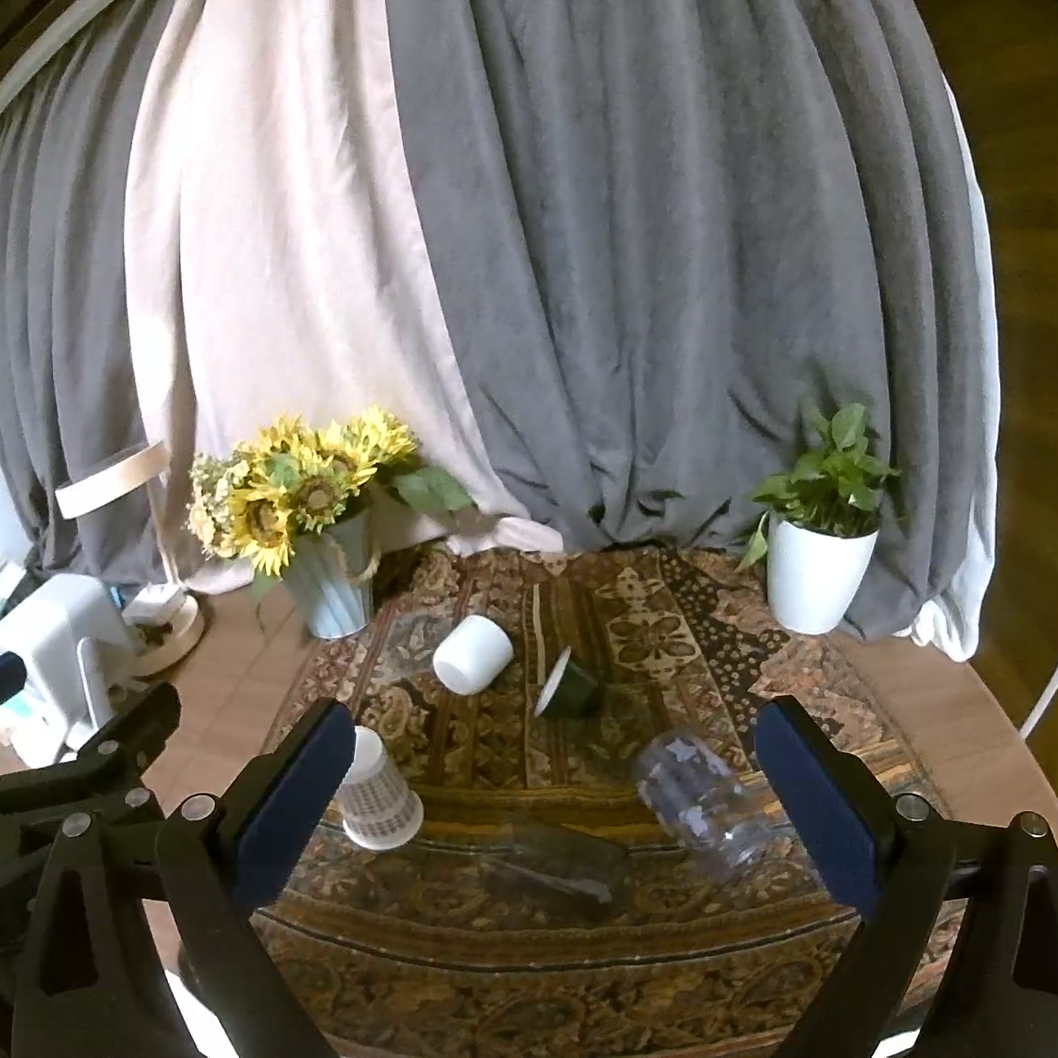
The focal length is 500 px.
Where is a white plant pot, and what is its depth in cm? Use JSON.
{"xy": [816, 573], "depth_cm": 51.6}
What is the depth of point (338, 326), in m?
0.541
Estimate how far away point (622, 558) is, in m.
0.708
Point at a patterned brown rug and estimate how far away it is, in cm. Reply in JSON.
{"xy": [399, 949], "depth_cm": 26.9}
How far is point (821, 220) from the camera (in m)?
0.391
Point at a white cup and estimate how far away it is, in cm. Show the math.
Location: (475, 651)
Endpoints: (445, 684), (499, 627)
Apparent span = √((499 - 445)² + (684 - 627)²) = 79 px
Real span ≈ 8.3 cm
Depth = focal length × real span / apparent span = 500 × 8.3 / 79 = 52.5 cm
